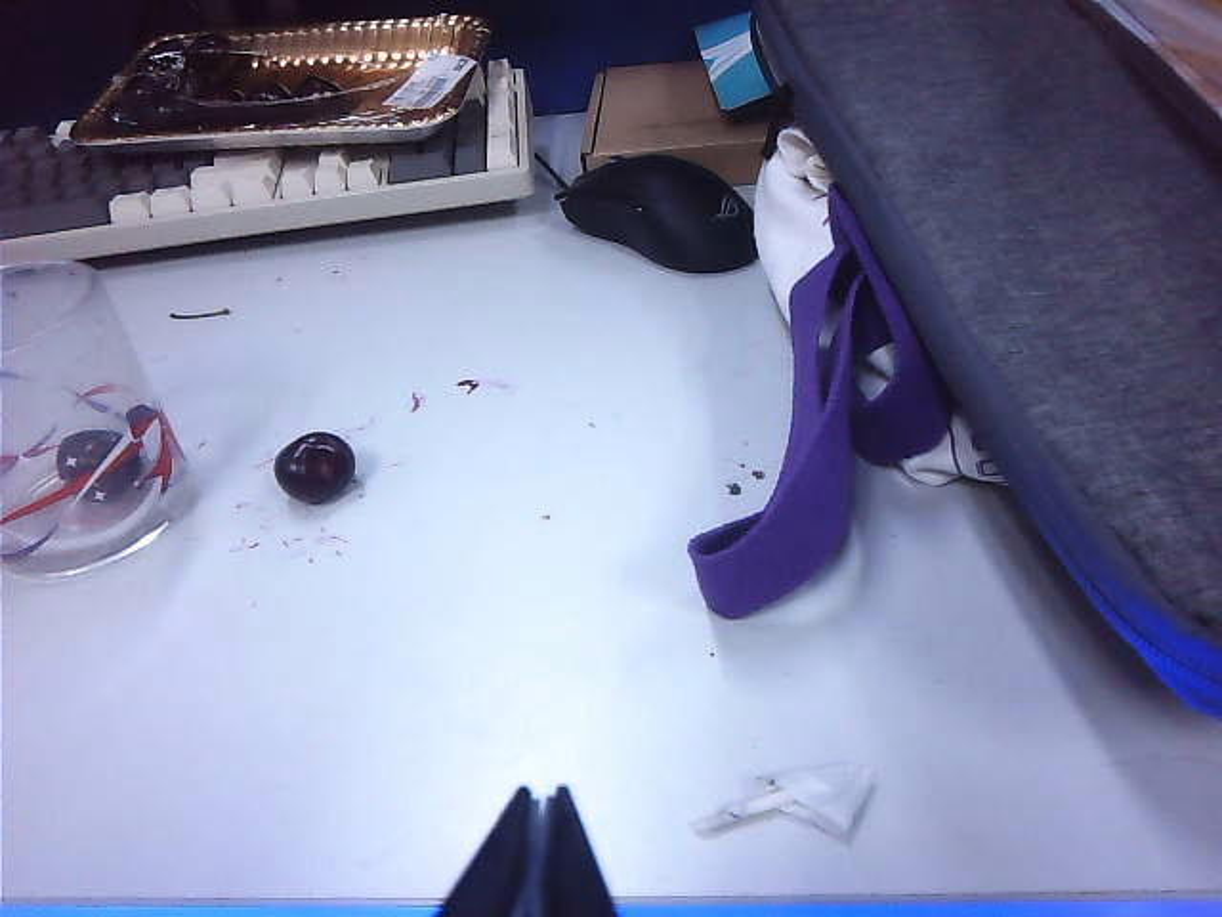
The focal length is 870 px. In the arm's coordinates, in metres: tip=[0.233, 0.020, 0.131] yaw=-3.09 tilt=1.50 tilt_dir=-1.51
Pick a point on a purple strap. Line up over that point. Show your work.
Purple strap: pixel (812, 459)
Spot straight below the gripper: below the image
Error right in the image ≈ 0.054 m
Error up in the image ≈ 0.157 m
Image right, in the arm's axes = (cos(yaw), sin(yaw)) = (cos(-3.09), sin(-3.09)) = (-0.999, -0.052)
Image up, in the arm's axes = (-sin(yaw), cos(yaw)) = (0.052, -0.999)
Move = error right × image right + error up × image up = 0.054 × (-0.999, -0.052) + 0.157 × (0.052, -0.999) = (-0.046, -0.160) m
Target = tip + move = (0.233, 0.020) + (-0.046, -0.160) = (0.187, -0.140) m
Distance to move = √((-0.046)² + (-0.160)²) = 0.166 m
Lined up before the move (within 0.02 m)? 0.166 ≥ 0.02, so no
